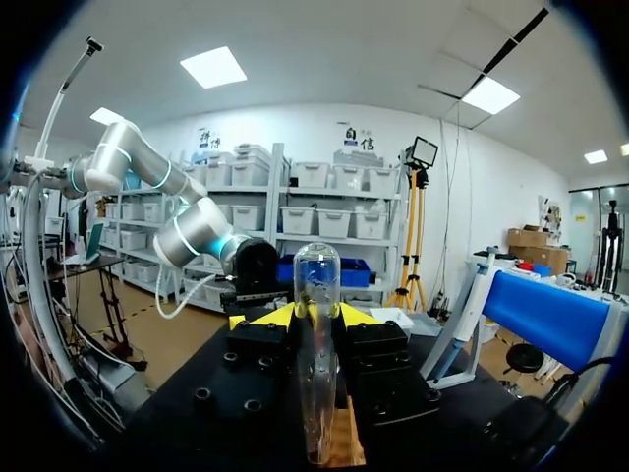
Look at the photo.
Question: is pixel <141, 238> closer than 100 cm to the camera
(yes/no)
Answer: no

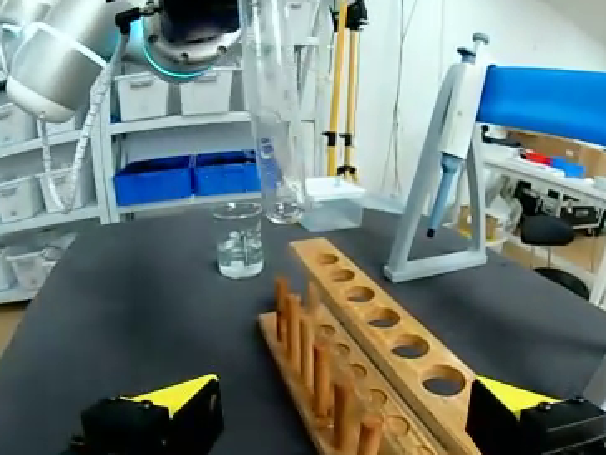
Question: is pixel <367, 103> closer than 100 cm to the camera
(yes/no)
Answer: no

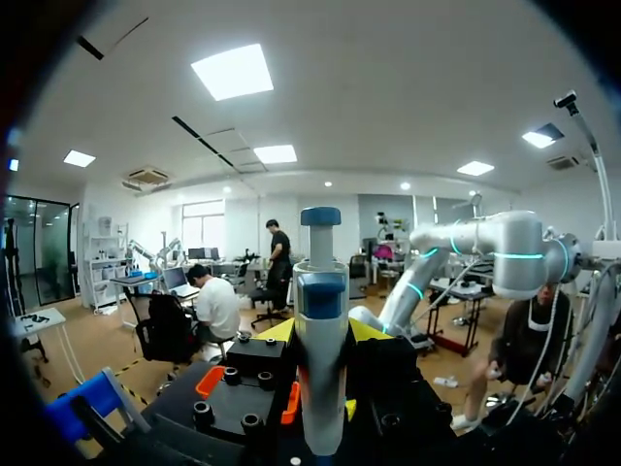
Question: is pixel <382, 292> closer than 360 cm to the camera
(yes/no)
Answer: no

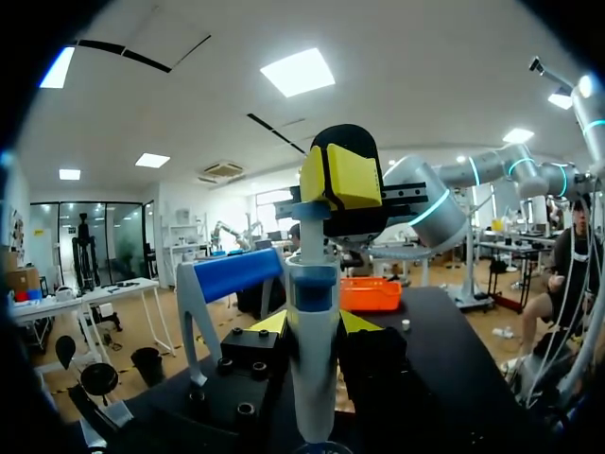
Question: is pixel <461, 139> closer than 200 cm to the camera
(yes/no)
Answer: no

